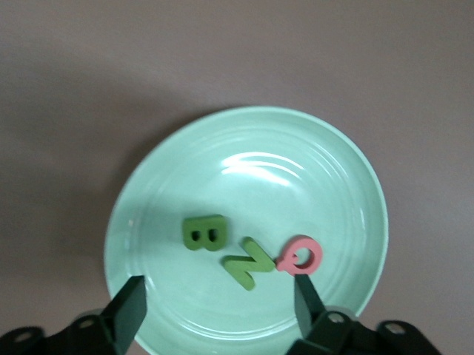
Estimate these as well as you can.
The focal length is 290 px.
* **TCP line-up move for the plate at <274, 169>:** right 3.7 centimetres and up 6.1 centimetres
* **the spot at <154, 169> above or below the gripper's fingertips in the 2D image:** above
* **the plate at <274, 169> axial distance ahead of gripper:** 4.8 centimetres
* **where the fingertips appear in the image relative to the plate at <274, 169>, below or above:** below
